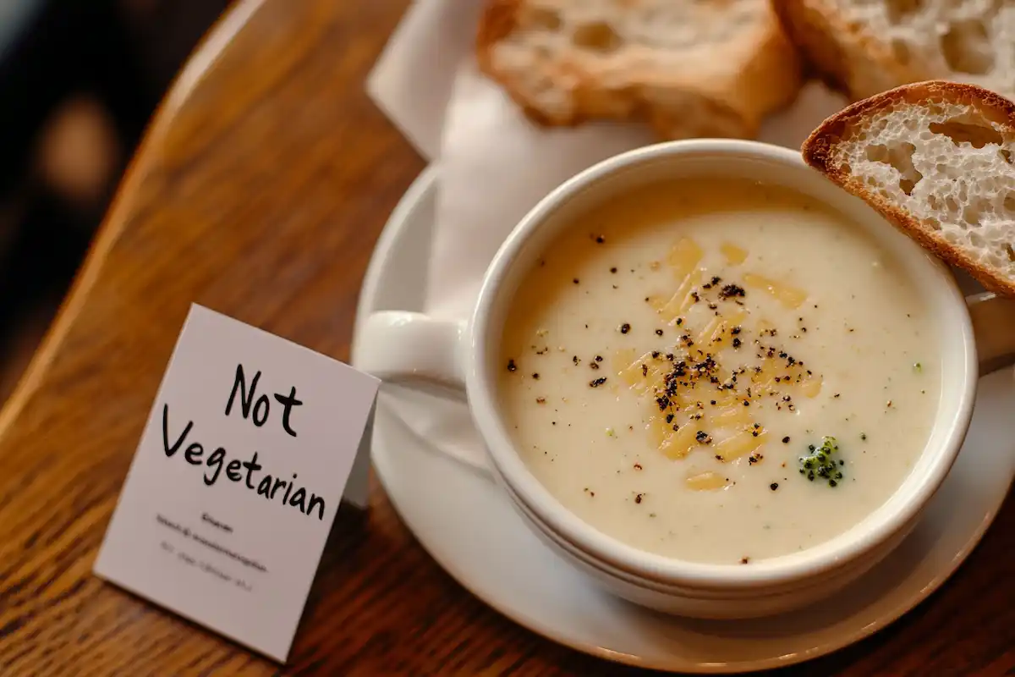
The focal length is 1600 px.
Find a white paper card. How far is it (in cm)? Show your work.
Location: (240, 479)
Edges: (198, 622), (283, 339)
Apparent span = sqrt((283 - 198)^2 + (622 - 339)^2) = 295 px
Real span ≈ 7.0 cm
Distance from the camera = focal length * real span / apparent span = 1600 * 7.0 / 295 = 38.0 cm
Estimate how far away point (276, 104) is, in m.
0.470
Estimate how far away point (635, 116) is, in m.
0.432
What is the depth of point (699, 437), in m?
0.357
